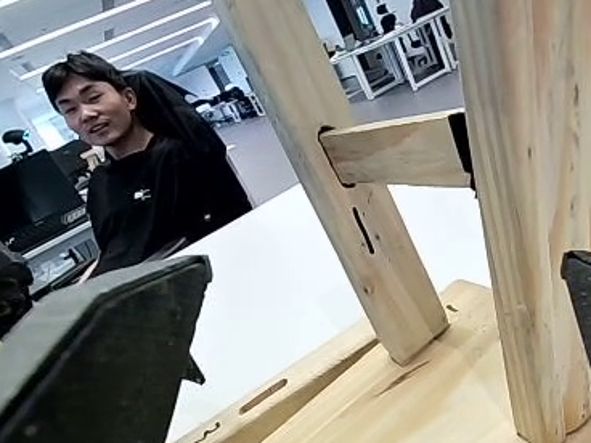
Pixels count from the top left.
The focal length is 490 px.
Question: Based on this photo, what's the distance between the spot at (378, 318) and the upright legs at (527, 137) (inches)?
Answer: The distance separating the spot at (378, 318) and the upright legs at (527, 137) is roughly 5.8in.

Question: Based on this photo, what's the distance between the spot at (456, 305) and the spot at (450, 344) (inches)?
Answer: The distance separating the spot at (456, 305) and the spot at (450, 344) is roughly 1.3in.

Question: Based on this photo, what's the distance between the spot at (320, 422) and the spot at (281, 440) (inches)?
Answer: The distance separating the spot at (320, 422) and the spot at (281, 440) is roughly 0.8in.

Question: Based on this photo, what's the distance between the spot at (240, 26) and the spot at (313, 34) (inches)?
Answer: The distance separating the spot at (240, 26) and the spot at (313, 34) is roughly 1.2in.

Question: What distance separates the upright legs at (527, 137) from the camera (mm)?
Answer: The camera is separated from the upright legs at (527, 137) by 100mm.

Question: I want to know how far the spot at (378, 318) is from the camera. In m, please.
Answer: The depth of the spot at (378, 318) is 0.230m.

